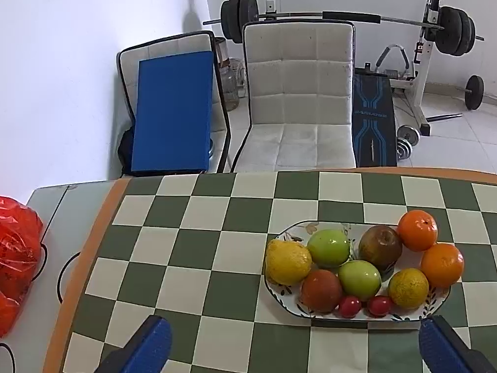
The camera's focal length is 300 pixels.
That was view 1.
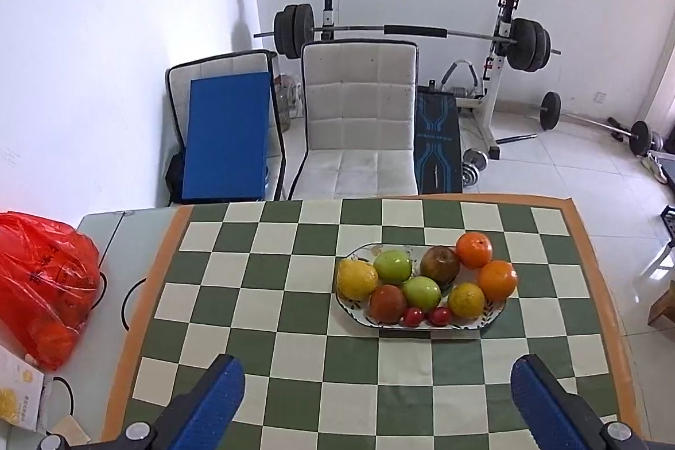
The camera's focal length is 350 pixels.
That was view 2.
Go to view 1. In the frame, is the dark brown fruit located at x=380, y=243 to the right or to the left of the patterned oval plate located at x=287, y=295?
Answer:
right
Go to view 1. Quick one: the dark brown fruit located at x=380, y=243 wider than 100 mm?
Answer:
nope
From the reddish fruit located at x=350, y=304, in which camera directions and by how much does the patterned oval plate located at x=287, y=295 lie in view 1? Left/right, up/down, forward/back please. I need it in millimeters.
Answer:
81 to the left, 4 up, 40 forward
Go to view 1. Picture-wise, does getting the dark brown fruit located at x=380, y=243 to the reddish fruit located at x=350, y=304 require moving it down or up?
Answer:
down
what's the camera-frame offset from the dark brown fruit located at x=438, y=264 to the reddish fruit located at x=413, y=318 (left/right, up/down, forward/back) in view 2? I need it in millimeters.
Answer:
42 to the left, 78 down, 33 back
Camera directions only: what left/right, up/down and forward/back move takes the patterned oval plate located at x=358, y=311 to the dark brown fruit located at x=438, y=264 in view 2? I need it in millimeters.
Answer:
122 to the right, 72 up, 3 forward
